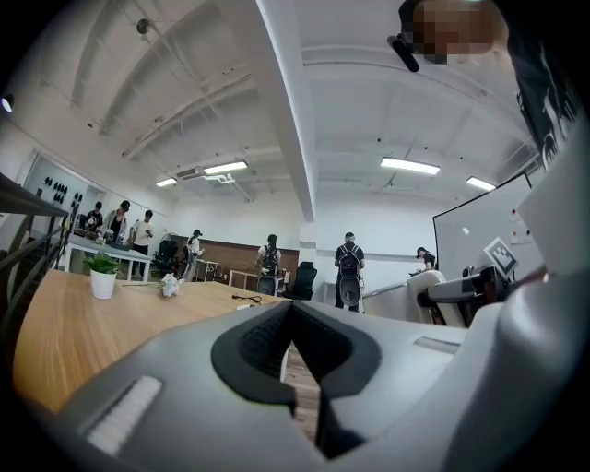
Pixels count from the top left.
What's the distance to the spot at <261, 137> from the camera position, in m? 2.743 m
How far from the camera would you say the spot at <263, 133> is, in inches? 102.8 in
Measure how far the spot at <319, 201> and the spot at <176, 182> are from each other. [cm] 500.7 cm
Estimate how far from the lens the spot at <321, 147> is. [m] 2.749 m
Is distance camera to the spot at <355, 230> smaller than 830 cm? yep
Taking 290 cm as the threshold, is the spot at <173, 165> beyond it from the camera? yep
